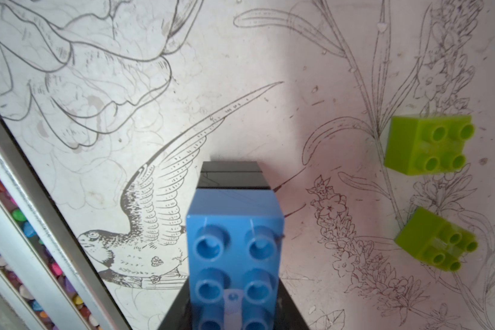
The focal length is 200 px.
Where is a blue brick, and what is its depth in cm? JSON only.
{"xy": [234, 219], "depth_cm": 6.6}
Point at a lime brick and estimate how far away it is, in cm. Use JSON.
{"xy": [426, 142], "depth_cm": 11.4}
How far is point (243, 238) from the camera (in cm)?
6.7
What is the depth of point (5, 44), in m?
0.102
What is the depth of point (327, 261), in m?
0.160
